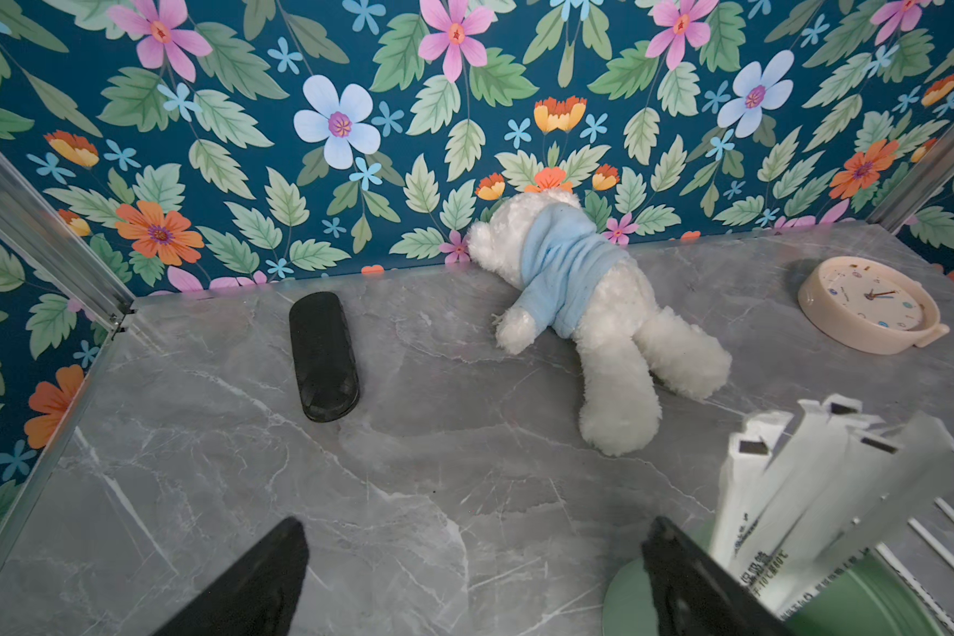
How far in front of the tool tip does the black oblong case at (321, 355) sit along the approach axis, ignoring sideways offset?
It's 27.4 cm.

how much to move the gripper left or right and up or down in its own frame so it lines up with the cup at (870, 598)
Shift 18.3 cm right and 9.5 cm down.

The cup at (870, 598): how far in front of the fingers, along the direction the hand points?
Something like 3.7 cm.

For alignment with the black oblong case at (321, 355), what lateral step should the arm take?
Just about 17.0 cm left.

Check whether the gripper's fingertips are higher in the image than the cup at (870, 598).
Yes.

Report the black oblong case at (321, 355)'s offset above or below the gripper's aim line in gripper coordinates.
Shift 11.2 cm down.

